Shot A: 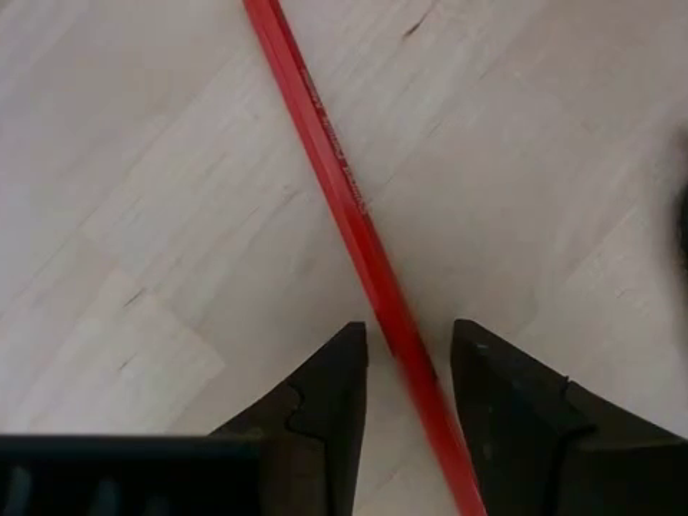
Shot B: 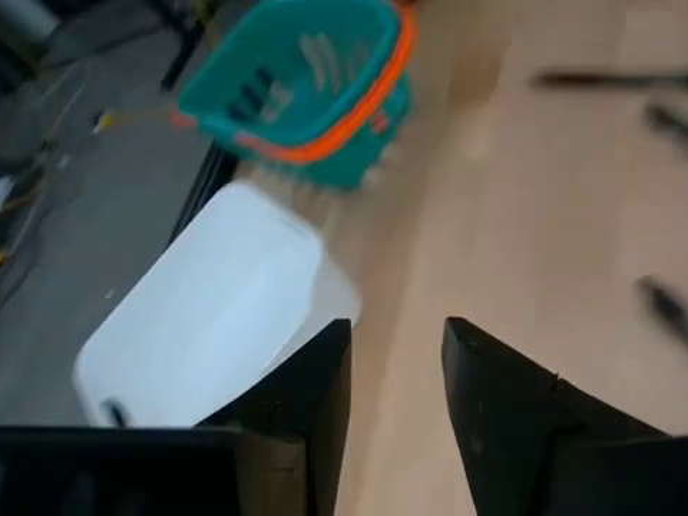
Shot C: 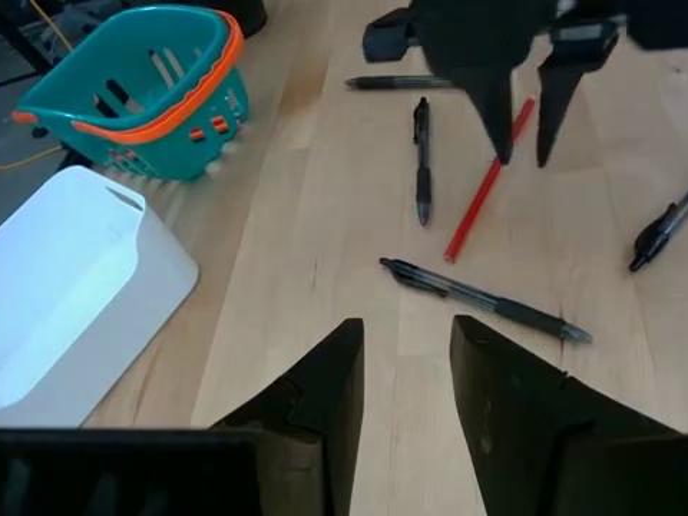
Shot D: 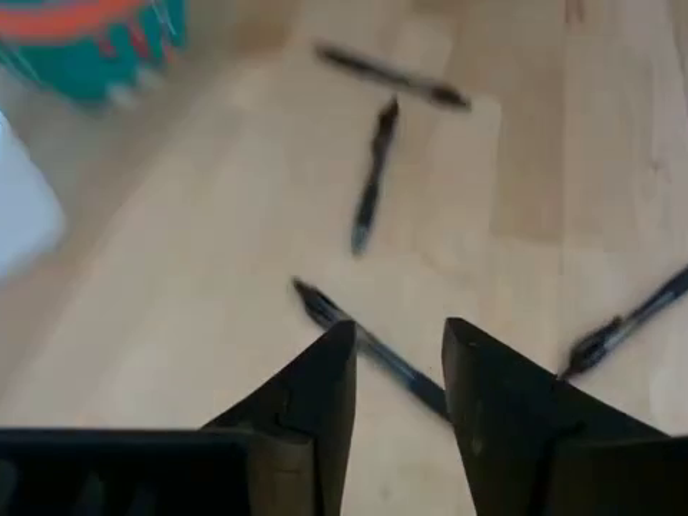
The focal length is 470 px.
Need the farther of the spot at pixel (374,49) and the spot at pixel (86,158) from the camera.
the spot at pixel (374,49)
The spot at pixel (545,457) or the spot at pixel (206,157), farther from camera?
the spot at pixel (206,157)
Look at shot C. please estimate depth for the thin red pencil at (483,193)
13.2 inches
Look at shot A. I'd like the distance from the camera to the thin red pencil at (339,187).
3.9 inches
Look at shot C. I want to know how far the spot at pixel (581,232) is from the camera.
11.6 inches
